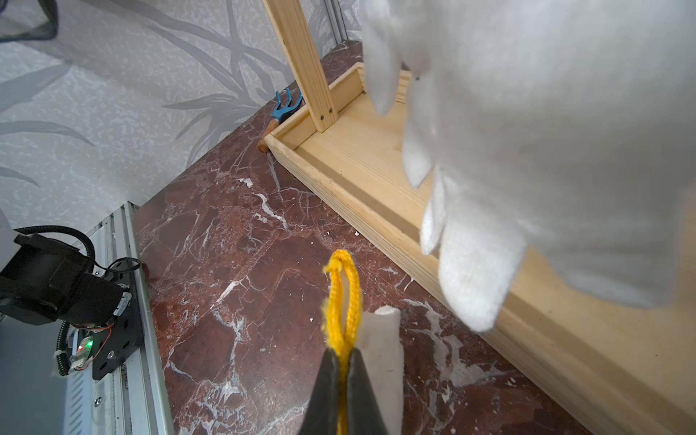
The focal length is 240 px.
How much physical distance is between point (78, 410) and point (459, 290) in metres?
0.490

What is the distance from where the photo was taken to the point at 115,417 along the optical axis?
0.970 ft

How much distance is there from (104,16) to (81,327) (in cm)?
52.1

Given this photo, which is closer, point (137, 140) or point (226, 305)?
point (226, 305)

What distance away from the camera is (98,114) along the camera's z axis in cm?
51.3

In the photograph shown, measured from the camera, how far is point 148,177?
0.612 meters

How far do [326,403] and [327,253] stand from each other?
253 millimetres

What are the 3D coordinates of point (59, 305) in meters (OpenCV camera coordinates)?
(-0.366, 0.105, 0.318)

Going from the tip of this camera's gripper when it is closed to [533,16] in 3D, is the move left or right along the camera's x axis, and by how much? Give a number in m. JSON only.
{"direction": "right", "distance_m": 0.034}

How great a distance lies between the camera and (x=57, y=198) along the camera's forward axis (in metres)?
0.530

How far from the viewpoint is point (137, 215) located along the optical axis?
552 millimetres

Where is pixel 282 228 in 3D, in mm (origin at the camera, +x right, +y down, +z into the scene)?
(-88, 13, 375)

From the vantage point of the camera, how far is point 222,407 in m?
0.261

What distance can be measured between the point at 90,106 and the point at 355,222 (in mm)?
607

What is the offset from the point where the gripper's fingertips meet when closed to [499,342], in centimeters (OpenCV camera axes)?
(12.4, 3.9, 9.7)

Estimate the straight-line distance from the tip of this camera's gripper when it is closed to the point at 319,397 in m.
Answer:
0.025

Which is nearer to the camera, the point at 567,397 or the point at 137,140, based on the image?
the point at 567,397

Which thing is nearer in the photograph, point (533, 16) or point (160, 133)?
point (533, 16)

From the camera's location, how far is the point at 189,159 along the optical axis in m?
0.649

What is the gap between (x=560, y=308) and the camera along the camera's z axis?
20.7cm

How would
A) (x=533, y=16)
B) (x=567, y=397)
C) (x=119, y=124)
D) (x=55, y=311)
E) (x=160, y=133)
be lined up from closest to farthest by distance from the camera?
(x=533, y=16) → (x=567, y=397) → (x=55, y=311) → (x=119, y=124) → (x=160, y=133)

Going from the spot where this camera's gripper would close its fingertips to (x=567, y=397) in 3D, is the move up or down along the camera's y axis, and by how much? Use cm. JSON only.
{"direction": "down", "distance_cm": 6.0}

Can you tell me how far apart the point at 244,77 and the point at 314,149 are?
365 millimetres

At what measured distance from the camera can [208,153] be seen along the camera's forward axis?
0.598 metres

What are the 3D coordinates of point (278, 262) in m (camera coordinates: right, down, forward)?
(-0.086, 0.057, 0.341)

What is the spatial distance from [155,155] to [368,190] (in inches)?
22.26

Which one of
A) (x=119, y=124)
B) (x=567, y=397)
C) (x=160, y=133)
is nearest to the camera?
(x=567, y=397)
